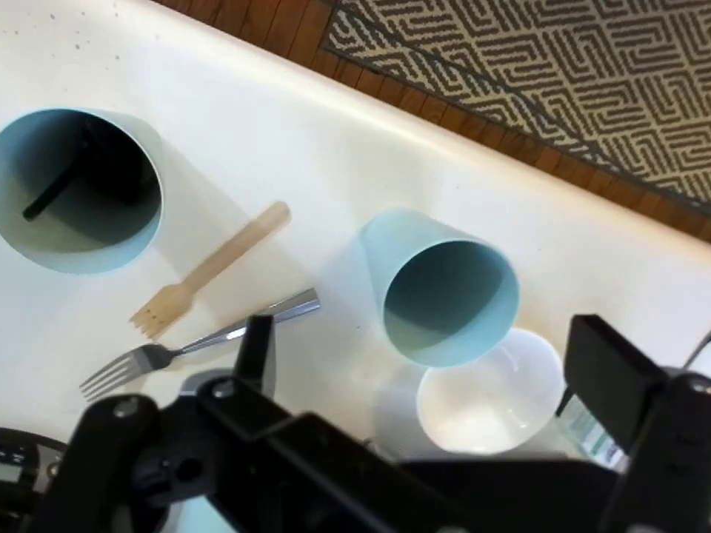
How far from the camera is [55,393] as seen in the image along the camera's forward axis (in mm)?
442

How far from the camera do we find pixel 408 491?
3.05 inches

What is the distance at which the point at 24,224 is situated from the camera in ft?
0.940

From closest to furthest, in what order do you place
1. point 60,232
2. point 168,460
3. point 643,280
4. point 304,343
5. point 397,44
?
1. point 168,460
2. point 60,232
3. point 304,343
4. point 643,280
5. point 397,44

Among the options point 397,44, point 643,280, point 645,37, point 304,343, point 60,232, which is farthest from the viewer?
point 645,37

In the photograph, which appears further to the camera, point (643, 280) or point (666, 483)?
point (643, 280)

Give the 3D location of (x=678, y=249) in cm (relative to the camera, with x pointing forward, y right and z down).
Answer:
(52.9, 30.0, -1.6)

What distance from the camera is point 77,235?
1.036 ft

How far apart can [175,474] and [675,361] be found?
0.584 meters

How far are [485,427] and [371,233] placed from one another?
0.230 meters

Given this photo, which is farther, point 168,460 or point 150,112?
point 150,112

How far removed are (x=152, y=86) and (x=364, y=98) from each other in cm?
15.6

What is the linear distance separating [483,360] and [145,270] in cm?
31.1

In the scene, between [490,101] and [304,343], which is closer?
[304,343]

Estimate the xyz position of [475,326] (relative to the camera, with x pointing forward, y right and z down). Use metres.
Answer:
(0.371, 0.080, 0.040)

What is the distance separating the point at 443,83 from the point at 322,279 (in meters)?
1.146

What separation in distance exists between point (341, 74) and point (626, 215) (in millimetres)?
1027

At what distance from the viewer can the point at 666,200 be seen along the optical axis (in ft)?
5.659

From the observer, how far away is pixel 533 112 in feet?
5.045

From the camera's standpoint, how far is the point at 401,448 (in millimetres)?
536

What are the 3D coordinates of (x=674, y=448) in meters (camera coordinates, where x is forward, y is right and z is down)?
(0.093, 0.052, 0.030)

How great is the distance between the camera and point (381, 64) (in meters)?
1.405

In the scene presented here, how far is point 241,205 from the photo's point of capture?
1.369ft
